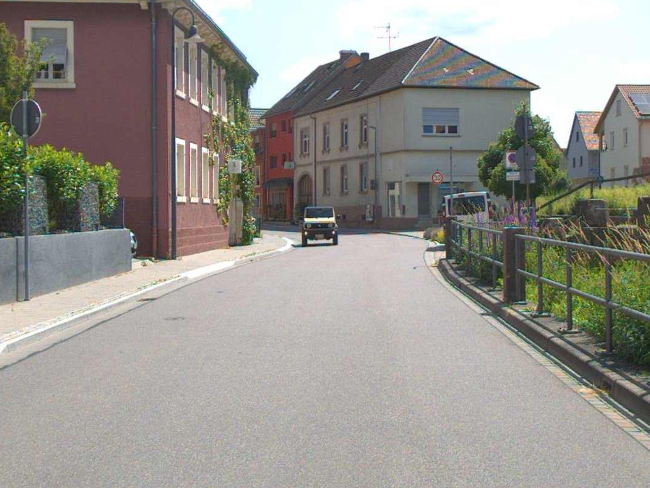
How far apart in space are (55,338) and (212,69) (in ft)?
86.7

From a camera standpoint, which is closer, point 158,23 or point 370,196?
point 158,23

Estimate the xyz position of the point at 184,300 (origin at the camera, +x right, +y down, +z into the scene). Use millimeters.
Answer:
(-2392, 905, 16872)

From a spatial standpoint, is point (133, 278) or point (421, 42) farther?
point (421, 42)

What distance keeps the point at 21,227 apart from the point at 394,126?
48435 millimetres

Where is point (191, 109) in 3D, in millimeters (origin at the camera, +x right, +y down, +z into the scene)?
(-4377, -4202, 32293)

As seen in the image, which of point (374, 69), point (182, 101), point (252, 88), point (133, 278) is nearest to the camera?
point (133, 278)

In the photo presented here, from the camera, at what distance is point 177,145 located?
1206 inches

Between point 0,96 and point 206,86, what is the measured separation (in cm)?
1430

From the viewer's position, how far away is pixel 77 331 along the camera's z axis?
12481 mm

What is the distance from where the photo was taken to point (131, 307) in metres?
15.5

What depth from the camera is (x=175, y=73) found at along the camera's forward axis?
2984cm

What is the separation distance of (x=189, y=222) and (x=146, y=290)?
13.7 metres

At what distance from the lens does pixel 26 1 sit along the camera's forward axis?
92.0 ft

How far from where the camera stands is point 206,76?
35265mm

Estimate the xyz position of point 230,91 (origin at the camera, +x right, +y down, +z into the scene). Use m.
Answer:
(-3.83, -5.90, 39.96)

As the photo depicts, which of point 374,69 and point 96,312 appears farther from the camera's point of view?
point 374,69

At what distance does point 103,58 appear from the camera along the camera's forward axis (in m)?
28.7

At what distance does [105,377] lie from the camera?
29.3ft

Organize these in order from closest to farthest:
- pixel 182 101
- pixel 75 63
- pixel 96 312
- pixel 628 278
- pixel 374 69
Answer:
pixel 628 278, pixel 96 312, pixel 75 63, pixel 182 101, pixel 374 69

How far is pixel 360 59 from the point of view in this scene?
3086 inches

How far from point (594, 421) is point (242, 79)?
121 ft

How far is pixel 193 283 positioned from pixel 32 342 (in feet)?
30.9
